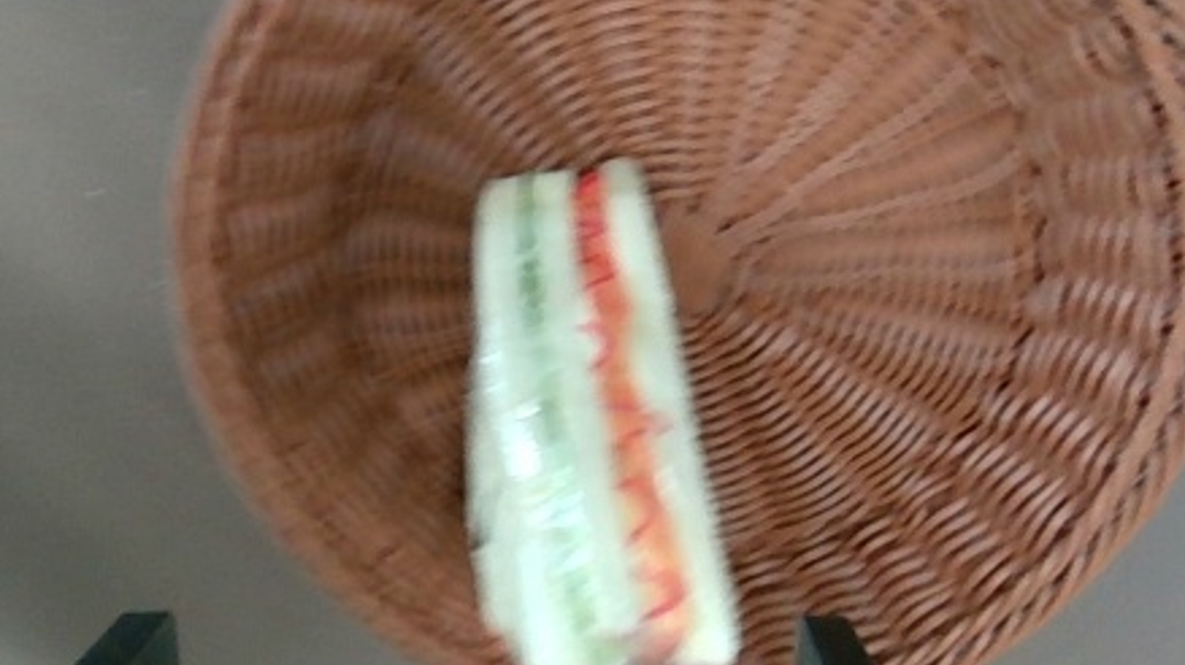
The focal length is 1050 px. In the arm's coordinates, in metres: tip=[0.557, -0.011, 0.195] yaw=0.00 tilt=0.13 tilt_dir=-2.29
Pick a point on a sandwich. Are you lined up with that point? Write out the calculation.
Sandwich: at (596, 428)
Where the gripper would land: (558, 384)
Gap right in the picture ≈ 0.010 m
Gap up in the picture ≈ -0.009 m
Picture right, in the arm's axes = (cos(yaw), sin(yaw)) = (cos(0.00), sin(0.00)) = (1.000, 0.000)
Picture up, in the arm's axes = (-sin(yaw), cos(yaw)) = (0.000, 1.000)
Move = gap right · picture right + gap up · picture up = 0.010 · (1.000, 0.000) + (-0.009) · (0.000, 1.000) = (0.010, -0.009) m
Goal = tip + move = (0.557, -0.011) + (0.010, -0.009) = (0.567, -0.020) m
Distance to move = √(0.010² + (-0.009)²) = 0.013 m
Lined up (within 0.02 m)? 0.013 < 0.02, so yes
